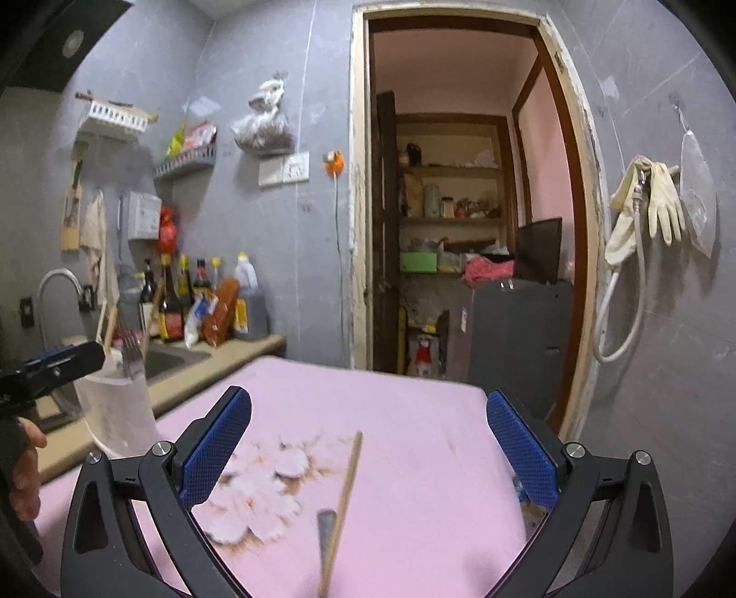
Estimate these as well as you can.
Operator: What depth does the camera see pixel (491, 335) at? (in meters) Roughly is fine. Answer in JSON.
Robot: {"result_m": 1.04}
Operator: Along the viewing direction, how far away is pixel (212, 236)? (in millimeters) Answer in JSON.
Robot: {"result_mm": 851}
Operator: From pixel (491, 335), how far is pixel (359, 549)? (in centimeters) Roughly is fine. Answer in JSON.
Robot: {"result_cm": 101}
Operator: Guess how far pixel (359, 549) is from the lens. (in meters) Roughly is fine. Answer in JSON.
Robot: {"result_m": 0.17}
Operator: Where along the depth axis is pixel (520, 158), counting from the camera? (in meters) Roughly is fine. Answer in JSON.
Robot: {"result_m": 1.51}
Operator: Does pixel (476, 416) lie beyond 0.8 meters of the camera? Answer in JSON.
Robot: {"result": false}
